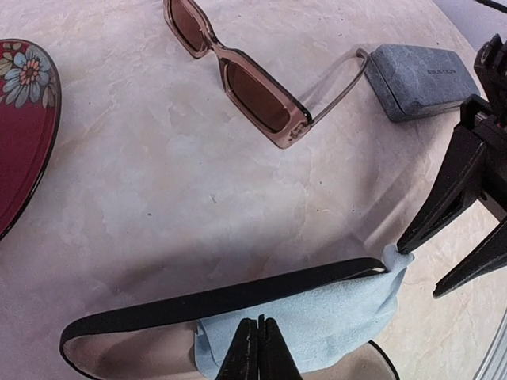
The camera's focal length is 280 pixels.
* **the grey-blue case @ 417,82 horizontal offset from tool tip (centimeters; count right as positive):** 13.6
* **lateral correction for the light-blue cloth @ 325,322:** right
* **the light-blue cloth @ 325,322 forward distance from tips along the tool axis (centimeters):** 2.2
* **the grey-blue case @ 417,82 vert. offset from the gripper axis, wrist cam (centimeters; positive means down):** -8.2
* **fingertip plane to the grey-blue case @ 417,82 (centimeters):** 15.1
